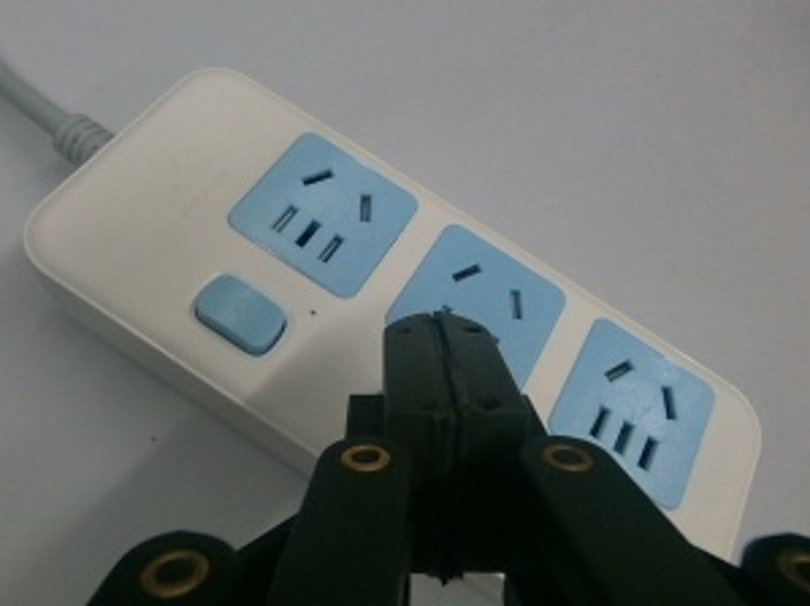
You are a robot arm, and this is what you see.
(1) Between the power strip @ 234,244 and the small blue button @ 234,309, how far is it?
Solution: about 1.6 cm
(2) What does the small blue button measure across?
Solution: about 1.2 cm
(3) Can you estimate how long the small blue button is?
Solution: about 1.9 cm
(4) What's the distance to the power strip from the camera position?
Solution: about 13.0 cm
